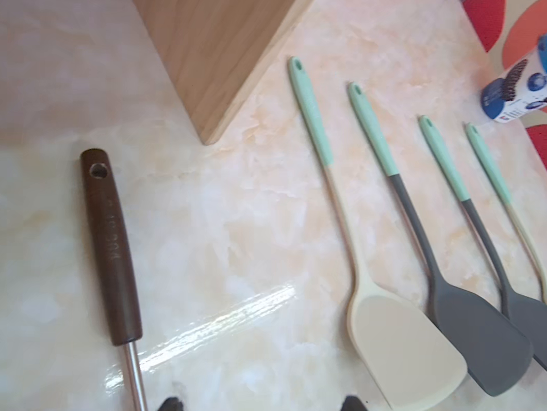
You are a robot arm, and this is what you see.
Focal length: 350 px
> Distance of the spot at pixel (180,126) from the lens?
279mm
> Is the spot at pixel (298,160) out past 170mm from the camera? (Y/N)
Y
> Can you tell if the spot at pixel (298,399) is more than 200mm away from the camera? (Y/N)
Y
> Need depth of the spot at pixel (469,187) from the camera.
461mm
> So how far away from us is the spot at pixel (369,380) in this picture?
290mm
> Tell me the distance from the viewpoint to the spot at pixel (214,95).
249mm
